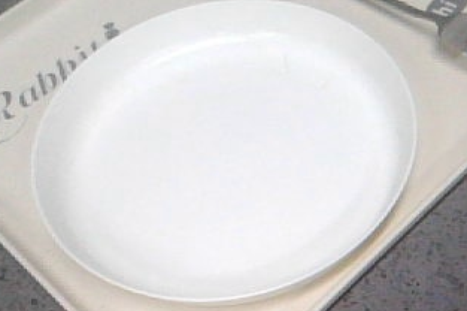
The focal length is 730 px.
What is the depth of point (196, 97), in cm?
38.5
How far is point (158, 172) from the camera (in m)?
0.36
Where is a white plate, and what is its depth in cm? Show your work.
Location: (223, 153)
Opposite edges: (35, 151), (414, 151)
Span in the image = 414 - 35 = 379 px
True span ≈ 18.2 cm
Depth = focal length · true span / span in the image = 730 · 18.2 / 379 = 35.1 cm
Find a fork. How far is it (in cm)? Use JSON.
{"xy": [466, 33], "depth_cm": 37.4}
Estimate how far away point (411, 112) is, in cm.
34.9
